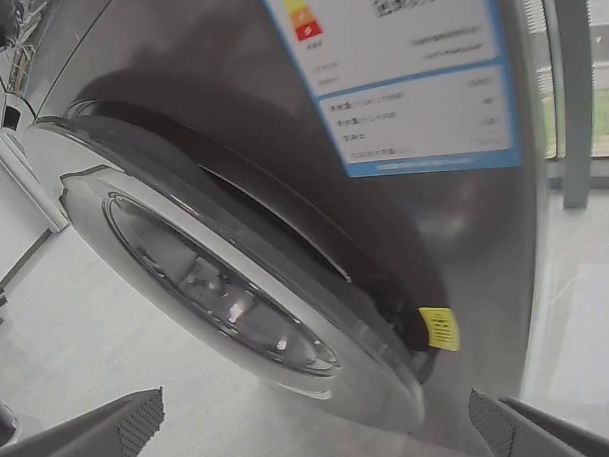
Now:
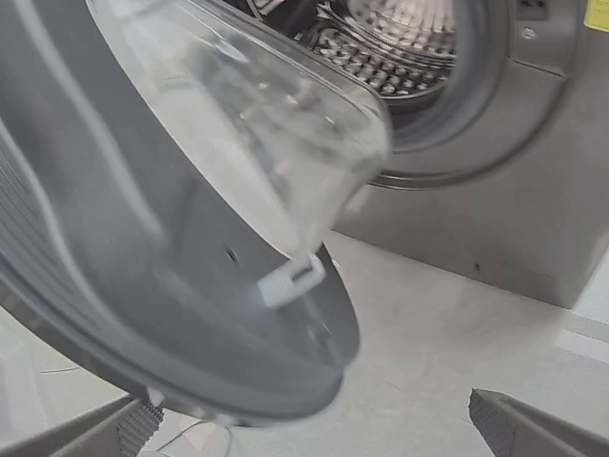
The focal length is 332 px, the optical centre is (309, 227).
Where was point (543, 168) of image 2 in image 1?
[432, 398]
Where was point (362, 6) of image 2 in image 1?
hidden
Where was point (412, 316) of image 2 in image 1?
out of view
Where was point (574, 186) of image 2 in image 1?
[462, 409]
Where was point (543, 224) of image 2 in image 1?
[449, 421]
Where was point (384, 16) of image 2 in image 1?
hidden
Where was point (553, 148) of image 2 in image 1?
[435, 391]
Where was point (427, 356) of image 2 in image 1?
out of view
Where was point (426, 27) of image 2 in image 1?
hidden
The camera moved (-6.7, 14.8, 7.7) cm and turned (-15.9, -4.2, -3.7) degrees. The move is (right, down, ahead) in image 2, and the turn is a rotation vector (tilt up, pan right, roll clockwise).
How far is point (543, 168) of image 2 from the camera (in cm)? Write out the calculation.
Match in image 1: (432, 398)
Lens distortion: too large to triangulate
Estimated depth ≈ 25.7 cm
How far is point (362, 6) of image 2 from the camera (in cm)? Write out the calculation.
Match in image 1: hidden, so can't triangulate
Estimated depth ≈ 53.2 cm
